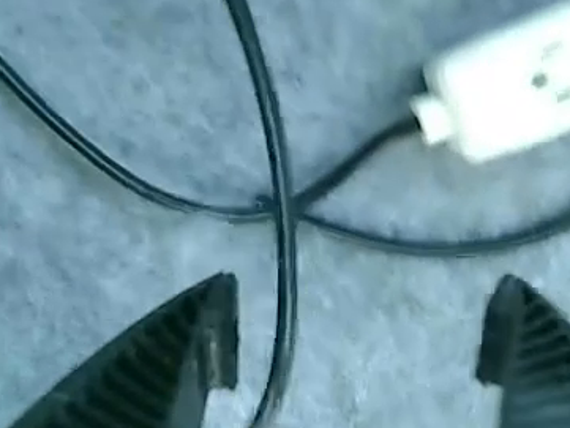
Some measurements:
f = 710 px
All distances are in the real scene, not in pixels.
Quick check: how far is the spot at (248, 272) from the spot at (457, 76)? approximately 7.9 cm
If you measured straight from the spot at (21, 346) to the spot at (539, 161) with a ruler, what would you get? approximately 15.6 cm
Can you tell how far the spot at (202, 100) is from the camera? approximately 19.1 cm
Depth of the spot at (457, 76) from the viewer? approximately 18.3 cm
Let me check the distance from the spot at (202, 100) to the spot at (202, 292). approximately 8.2 cm
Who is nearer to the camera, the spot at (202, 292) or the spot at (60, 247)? the spot at (202, 292)
